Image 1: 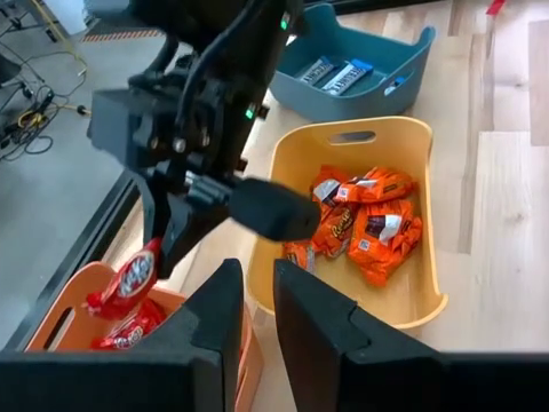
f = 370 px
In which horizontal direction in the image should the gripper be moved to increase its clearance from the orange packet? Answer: Left
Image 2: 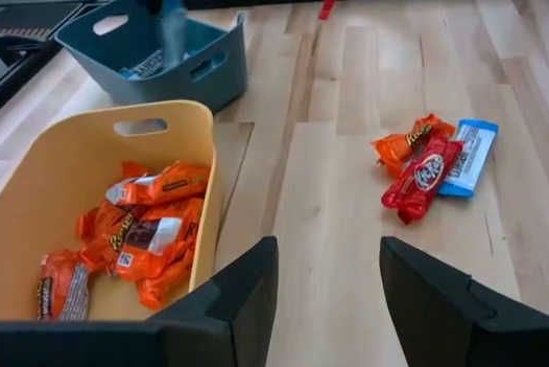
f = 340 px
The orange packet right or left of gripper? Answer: Left
